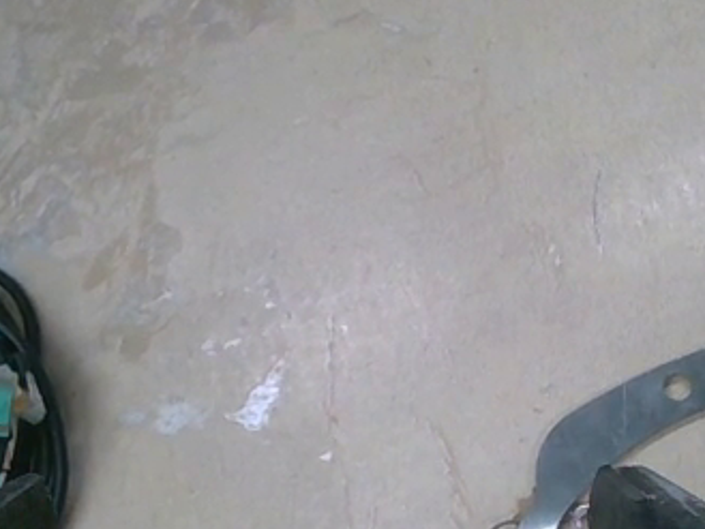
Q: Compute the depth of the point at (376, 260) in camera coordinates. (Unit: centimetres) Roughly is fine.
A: 35
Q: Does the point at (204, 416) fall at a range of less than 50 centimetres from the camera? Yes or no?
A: Yes
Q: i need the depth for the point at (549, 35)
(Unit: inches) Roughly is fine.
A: 14
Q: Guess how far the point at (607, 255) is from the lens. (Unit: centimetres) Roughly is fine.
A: 33
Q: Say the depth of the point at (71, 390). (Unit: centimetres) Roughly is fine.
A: 38
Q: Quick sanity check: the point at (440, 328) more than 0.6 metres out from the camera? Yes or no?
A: No
